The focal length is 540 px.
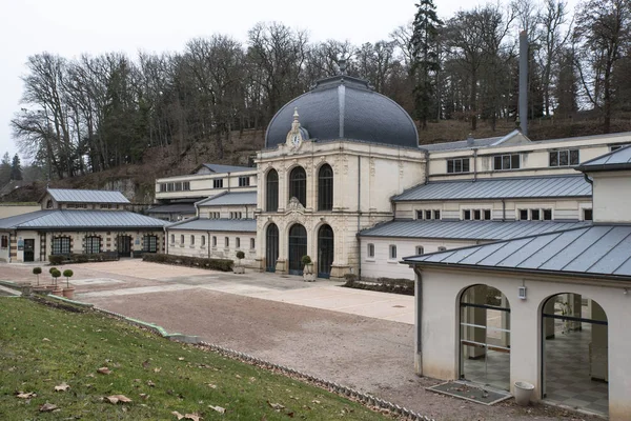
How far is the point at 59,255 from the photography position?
58406 millimetres

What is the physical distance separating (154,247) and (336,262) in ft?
109

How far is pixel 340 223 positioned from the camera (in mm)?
43406

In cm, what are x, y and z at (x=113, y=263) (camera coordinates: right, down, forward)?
(-2214, 581, 5875)

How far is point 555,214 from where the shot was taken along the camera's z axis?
36.4 meters

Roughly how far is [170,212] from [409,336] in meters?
57.0

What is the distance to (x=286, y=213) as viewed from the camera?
156 ft

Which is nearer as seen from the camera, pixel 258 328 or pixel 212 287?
pixel 258 328

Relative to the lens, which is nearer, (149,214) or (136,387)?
(136,387)

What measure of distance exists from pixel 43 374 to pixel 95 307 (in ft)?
57.7

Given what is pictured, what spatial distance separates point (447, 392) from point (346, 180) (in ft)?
93.9

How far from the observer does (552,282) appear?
586 inches

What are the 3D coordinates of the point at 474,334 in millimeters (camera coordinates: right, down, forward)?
(5754, 4463, 19406)

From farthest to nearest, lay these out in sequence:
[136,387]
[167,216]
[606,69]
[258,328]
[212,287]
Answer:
1. [167,216]
2. [606,69]
3. [212,287]
4. [258,328]
5. [136,387]

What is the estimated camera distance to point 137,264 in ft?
189

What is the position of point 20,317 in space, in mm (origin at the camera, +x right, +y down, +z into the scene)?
(-9685, 3505, 17641)

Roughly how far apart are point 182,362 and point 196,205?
2016 inches

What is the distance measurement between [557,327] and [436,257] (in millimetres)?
10998

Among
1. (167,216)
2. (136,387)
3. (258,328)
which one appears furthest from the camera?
(167,216)

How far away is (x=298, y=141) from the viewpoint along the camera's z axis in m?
46.2

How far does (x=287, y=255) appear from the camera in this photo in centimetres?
4803

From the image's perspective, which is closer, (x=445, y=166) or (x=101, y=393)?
(x=101, y=393)

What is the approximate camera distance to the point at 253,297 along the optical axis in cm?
3500
